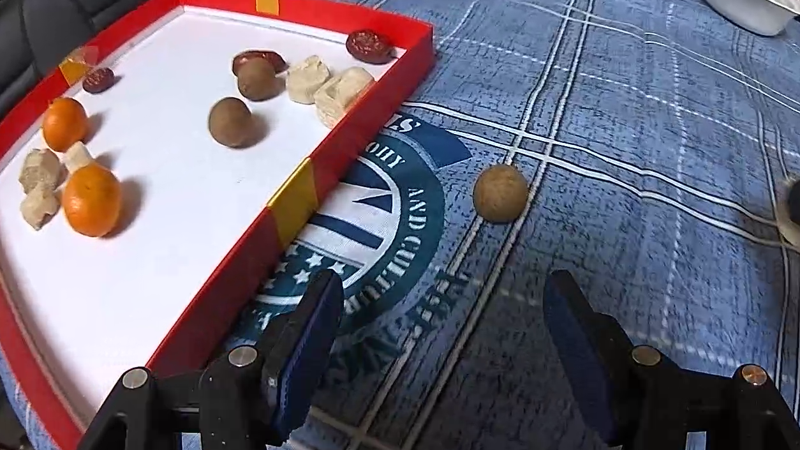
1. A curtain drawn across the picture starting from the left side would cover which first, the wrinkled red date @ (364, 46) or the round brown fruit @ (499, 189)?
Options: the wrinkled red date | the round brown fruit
the wrinkled red date
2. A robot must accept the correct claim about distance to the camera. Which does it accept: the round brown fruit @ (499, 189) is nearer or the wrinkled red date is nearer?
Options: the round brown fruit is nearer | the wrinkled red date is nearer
the round brown fruit is nearer
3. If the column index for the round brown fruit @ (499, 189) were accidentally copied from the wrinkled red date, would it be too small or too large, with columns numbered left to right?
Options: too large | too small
too small
